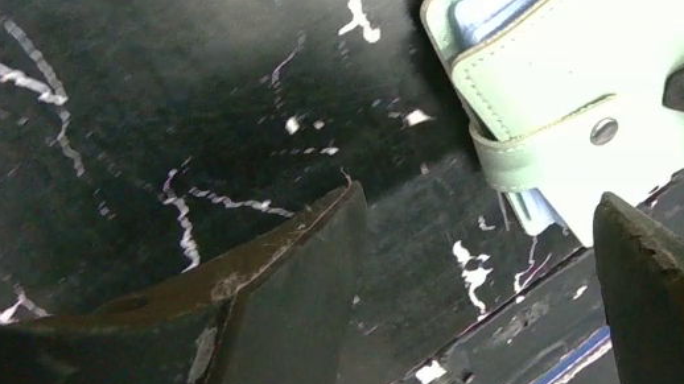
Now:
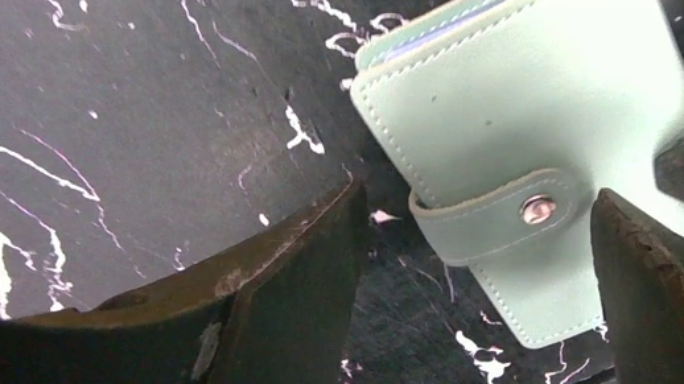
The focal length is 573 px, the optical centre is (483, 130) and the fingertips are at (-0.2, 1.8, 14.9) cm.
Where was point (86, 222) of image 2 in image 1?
[33, 138]
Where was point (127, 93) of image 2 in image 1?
out of view
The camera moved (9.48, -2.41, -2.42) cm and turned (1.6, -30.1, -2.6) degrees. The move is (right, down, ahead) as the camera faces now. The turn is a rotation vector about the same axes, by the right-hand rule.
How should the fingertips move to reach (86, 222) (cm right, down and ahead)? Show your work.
In image 1: (33, 138)
Lens distortion: small
Without the rotation = (33, 138) rotated by (-1.6, 30.1, 2.6) degrees = (402, 141)
Shift in x = 402 - 86 = 316 px
Pixels from centre = 402 - 483 = -81 px
Depth = (focal length × move right - pixels from centre × move ahead) / shift = (573 × 9.48 - (-81) × (-2.42)) / 316 = (5432.04 - 196.02) / 316 = 5236.02 / 316 = 16.6 cm
Right of the camera ≈ -11.7 cm
Down from the camera ≈ 2.7 cm
Offset = (right, down, depth) - fingertips = (-11.7, 2.7, 16.6) - (-0.2, 1.8, 14.9) = (-11.5, 0.9, 1.7) cm
Between the fingers? no
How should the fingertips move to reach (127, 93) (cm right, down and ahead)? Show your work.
In image 1: out of view, so can't triangulate
Depth ≈ 14.9 cm
Right of the camera = (x - centre x) × depth / focal length = (127 - 483) × 14.9 / 573 = -9.3 cm
Down from the camera = (y - centre y) × depth / focal length = (93 - 130) × 14.9 / 573 = -1.0 cm
Offset = (right, down, depth) - fingertips = (-9.3, -1.0, 14.9) - (-0.2, 1.8, 14.9) = (-9.1, -2.8, 0.0) cm
Between the fingers? no
